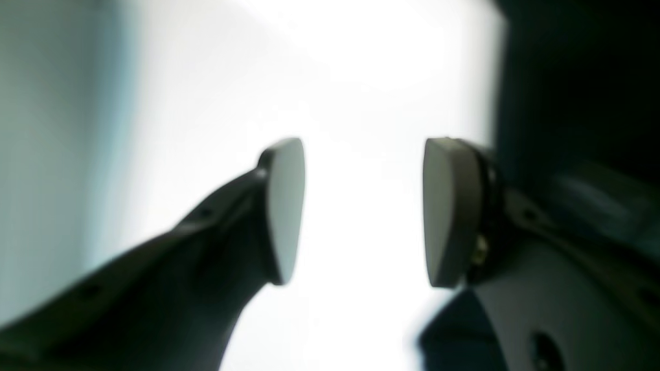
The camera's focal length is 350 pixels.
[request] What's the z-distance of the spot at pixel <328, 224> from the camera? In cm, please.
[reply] Somewhere near 24 cm.
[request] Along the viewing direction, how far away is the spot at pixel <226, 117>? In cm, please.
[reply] Looks like 25 cm.
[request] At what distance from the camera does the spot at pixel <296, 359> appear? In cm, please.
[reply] Somewhere near 26 cm.
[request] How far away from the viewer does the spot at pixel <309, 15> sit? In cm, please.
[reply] 23 cm from the camera.
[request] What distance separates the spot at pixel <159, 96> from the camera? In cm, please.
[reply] 26 cm from the camera.
